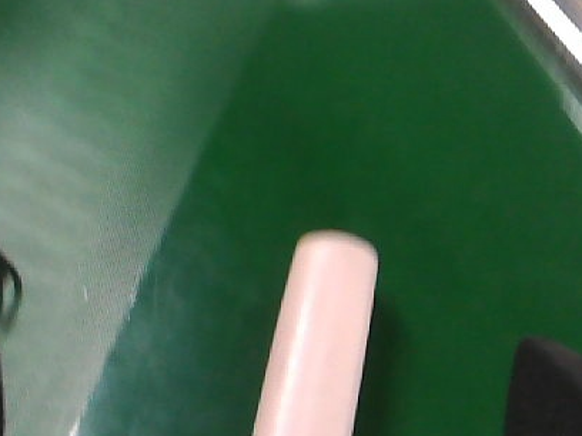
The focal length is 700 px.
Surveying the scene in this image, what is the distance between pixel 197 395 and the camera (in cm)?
33.8

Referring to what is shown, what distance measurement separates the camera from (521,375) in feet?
0.389

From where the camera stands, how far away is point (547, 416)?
11.0 centimetres

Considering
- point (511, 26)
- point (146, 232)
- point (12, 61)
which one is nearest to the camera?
point (146, 232)

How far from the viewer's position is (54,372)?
0.341 metres

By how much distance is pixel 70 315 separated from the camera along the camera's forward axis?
0.353 m

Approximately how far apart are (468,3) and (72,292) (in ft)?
1.001

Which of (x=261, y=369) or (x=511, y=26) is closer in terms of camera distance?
(x=261, y=369)

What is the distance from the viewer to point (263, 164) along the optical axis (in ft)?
1.306

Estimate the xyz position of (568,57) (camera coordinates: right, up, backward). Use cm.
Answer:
(17.0, 9.9, -44.6)

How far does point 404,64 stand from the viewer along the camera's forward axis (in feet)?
1.426

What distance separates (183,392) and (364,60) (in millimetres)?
227

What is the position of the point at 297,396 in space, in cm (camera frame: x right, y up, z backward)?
(0.2, -7.2, -28.5)

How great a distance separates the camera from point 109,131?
403mm

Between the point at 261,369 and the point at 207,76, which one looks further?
the point at 207,76

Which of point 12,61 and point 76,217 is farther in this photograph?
point 12,61

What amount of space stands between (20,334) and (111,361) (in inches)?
1.92

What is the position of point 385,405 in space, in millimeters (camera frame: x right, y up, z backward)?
(45, -90, -342)

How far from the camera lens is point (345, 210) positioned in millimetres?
388

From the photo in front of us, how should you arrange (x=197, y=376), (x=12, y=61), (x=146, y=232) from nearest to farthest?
(x=197, y=376) < (x=146, y=232) < (x=12, y=61)

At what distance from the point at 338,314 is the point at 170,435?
102 mm

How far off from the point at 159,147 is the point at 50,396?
0.148m

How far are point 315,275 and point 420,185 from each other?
0.115 metres
